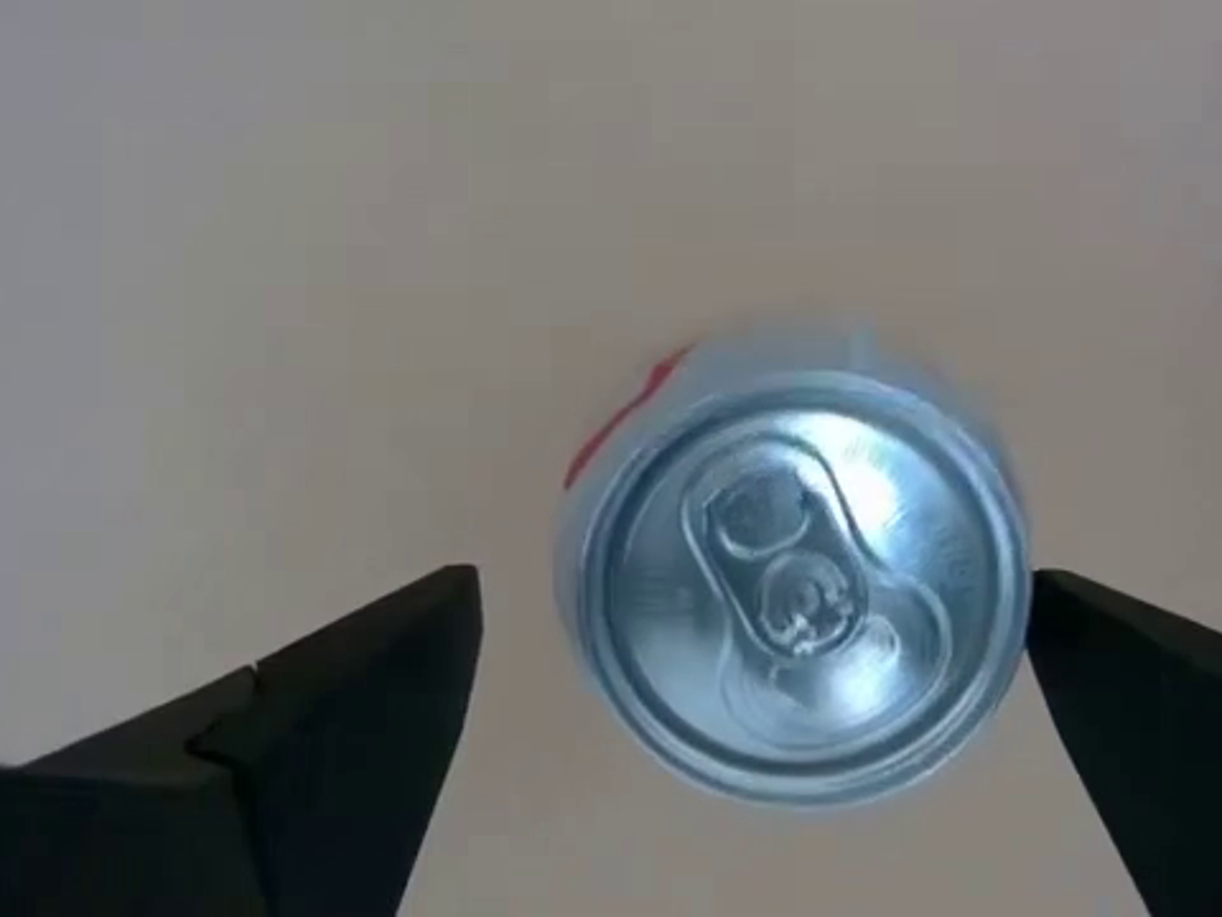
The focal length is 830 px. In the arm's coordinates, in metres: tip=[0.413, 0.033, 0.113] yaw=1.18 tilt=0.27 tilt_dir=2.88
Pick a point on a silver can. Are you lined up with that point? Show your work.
Silver can: pixel (798, 587)
Where the gripper would land: (761, 602)
Error right in the image ≈ 0.005 m
Error up in the image ≈ 0.004 m
Image right, in the arm's axes = (cos(yaw), sin(yaw)) = (cos(1.18), sin(1.18)) = (0.381, 0.925)
Image up, in the arm's axes = (-sin(yaw), cos(yaw)) = (-0.925, 0.381)
Move = error right · image right + error up · image up = 0.005 · (0.381, 0.925) + 0.004 · (-0.925, 0.381) = (-0.002, 0.006) m
Target = tip + move = (0.413, 0.033) + (-0.002, 0.006) = (0.411, 0.039) m
Length of the move = √((-0.002)² + 0.006²) = 0.006 m
Lined up (within 0.02 m)? 0.006 < 0.02, so yes
